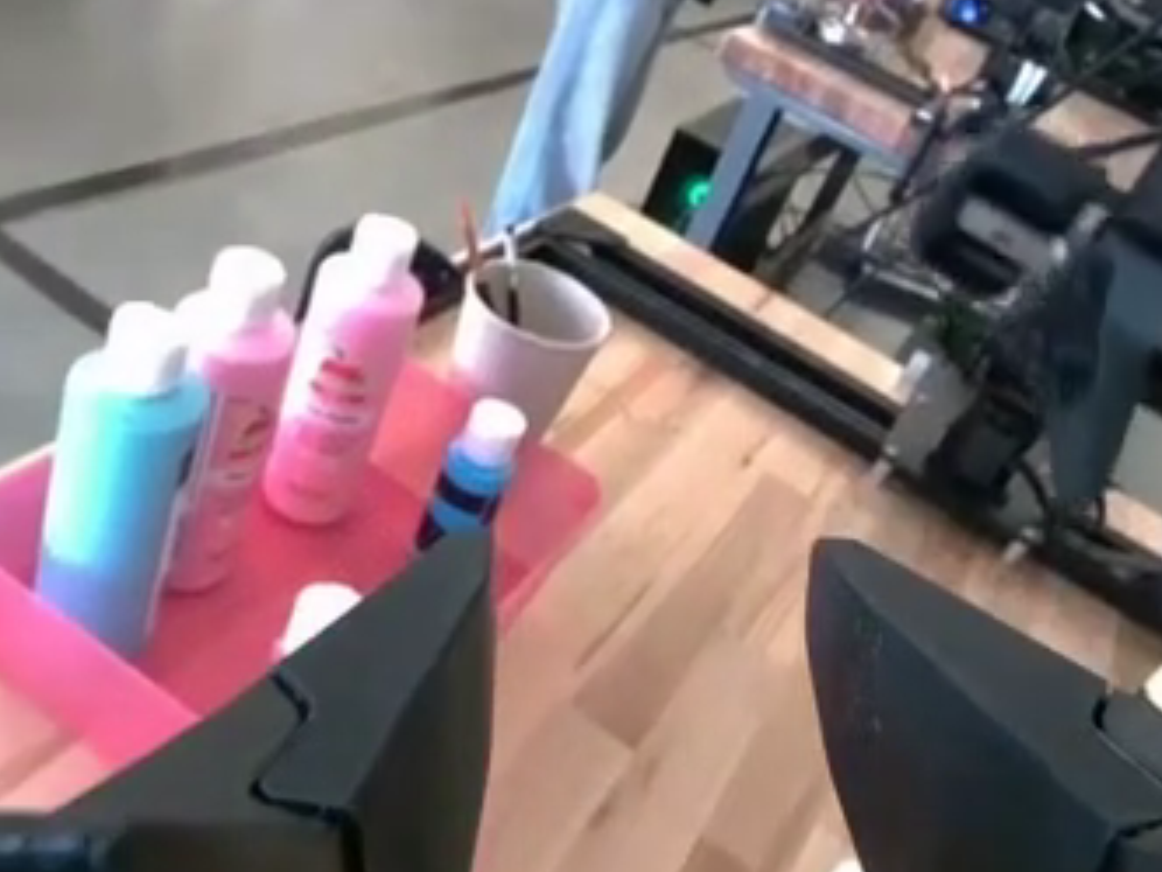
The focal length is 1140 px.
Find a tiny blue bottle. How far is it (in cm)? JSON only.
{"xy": [481, 457], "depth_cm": 53.4}
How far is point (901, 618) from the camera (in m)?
0.086
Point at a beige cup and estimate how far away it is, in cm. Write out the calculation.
Pixel: (519, 362)
Endpoints: (464, 301), (579, 374)
Span in the image = √((579 - 464)² + (374 - 301)²) = 136 px
Actual span ≈ 7.3 cm
Distance from the camera = focal length · actual span / span in the image = 1140 · 7.3 / 136 = 61.2 cm
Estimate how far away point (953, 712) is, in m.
0.075
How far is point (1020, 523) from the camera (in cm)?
80.1
